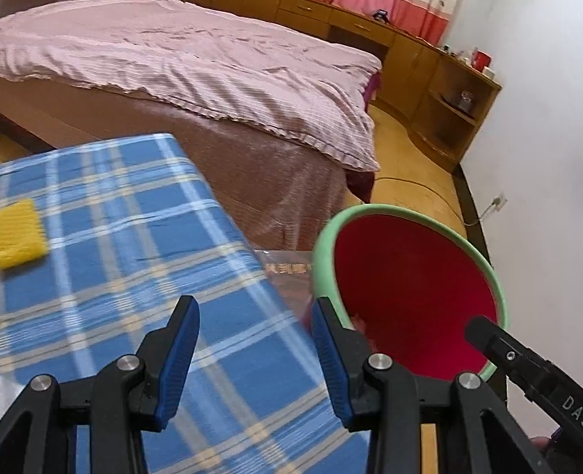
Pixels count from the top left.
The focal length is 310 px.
Question: The spot at (130, 236) vs the spot at (368, 306): is the first one farther from the camera? Write 1 for yes and 0 for no.
Answer: 0

Question: Depth of the spot at (202, 341) from the viewer? Answer in a sentence.
Answer: The z-distance from the camera to the spot at (202, 341) is 215 millimetres.

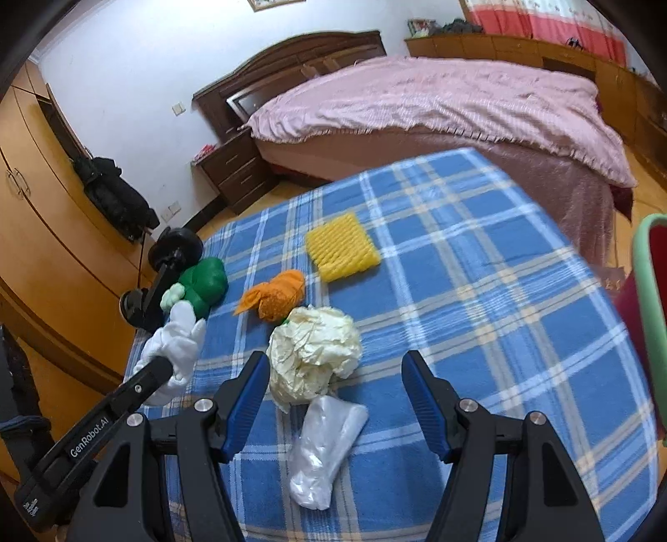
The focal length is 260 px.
Question: The spot at (355, 298) vs the spot at (500, 423): is the first one farther from the camera? Write 1 for yes and 0 for no.
Answer: 1

Question: Depth of the spot at (449, 459) from the viewer? Answer in a sentence.
Answer: The z-distance from the camera to the spot at (449, 459) is 61 millimetres.

